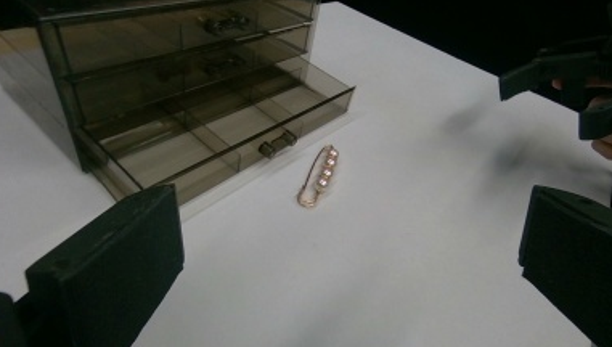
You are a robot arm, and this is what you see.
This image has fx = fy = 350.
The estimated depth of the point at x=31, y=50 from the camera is 0.198 m.
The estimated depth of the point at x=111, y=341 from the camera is 0.064 m.
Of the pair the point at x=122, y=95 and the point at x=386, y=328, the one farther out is the point at x=122, y=95.
